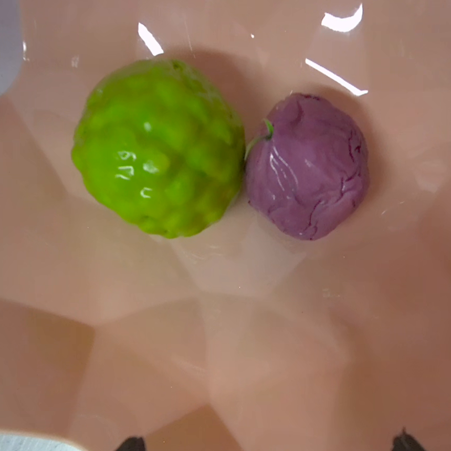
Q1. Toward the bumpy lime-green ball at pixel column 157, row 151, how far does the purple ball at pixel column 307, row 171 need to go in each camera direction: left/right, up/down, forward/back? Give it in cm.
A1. 5.7 to the left, then 0.5 up, then 0.8 back

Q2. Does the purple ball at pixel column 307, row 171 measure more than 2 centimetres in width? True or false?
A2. True.

